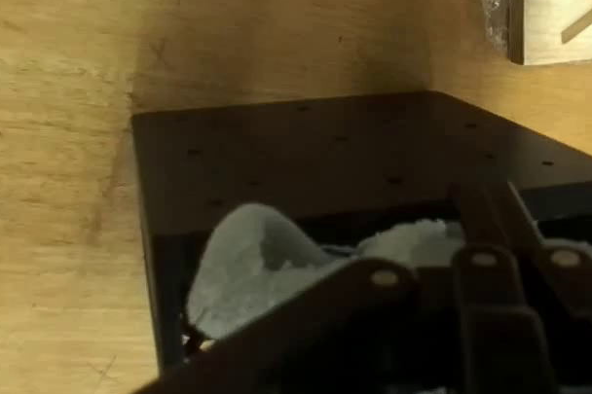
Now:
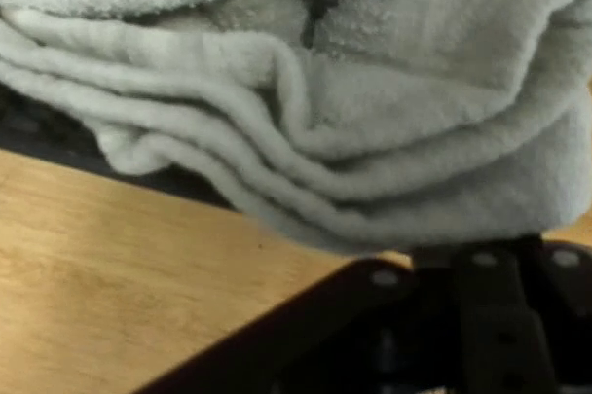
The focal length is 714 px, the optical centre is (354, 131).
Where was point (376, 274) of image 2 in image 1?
on the gripper
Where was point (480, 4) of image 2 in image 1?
hidden
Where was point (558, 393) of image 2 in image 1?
on the gripper
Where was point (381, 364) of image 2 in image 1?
on the gripper
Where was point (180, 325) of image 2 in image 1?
out of view
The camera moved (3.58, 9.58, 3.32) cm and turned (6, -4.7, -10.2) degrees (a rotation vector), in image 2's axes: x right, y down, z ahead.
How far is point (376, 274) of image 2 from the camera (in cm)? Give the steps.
Same point in image 1: it moves with the camera, so can't triangulate
Depth by eye ≈ 11.9 cm
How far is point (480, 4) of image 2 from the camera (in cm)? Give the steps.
Same point in image 1: hidden, so can't triangulate
Depth by eye ≈ 14.2 cm
